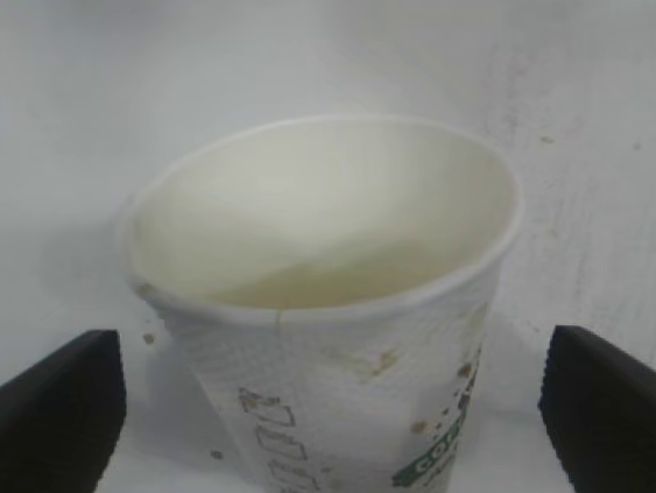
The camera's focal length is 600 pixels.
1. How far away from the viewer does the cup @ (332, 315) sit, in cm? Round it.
10 cm
